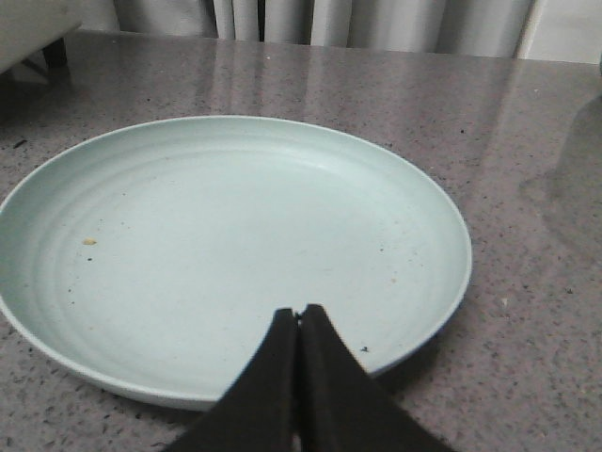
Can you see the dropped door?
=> nope
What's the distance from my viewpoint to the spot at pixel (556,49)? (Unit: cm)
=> 58.0 cm
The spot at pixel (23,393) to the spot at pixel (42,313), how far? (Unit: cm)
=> 3.0 cm
